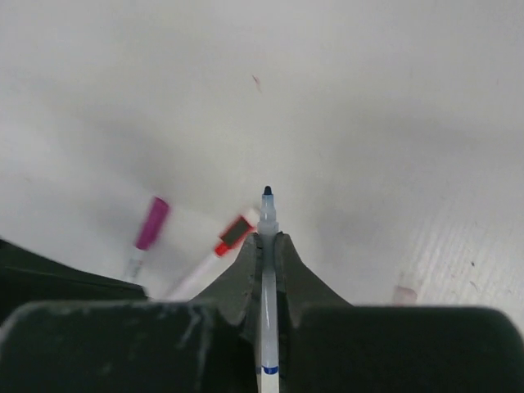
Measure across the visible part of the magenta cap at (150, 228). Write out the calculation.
Actual size ≈ 4.2 cm
Edge pixels: (142, 250), (162, 201)
Apparent size = √((162 − 142)² + (250 − 201)²) = 53 px
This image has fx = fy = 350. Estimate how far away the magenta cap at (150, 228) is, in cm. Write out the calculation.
Depth = focal length × actual size ÷ apparent size = 350 × 4.2 ÷ 53 = 27.7 cm
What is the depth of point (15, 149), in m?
0.33
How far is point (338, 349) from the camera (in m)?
0.03
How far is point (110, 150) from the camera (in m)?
0.30
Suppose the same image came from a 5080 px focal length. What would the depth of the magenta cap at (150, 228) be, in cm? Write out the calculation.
Depth = focal length × actual size ÷ apparent size = 5080 × 4.2 ÷ 53 = 402.6 cm
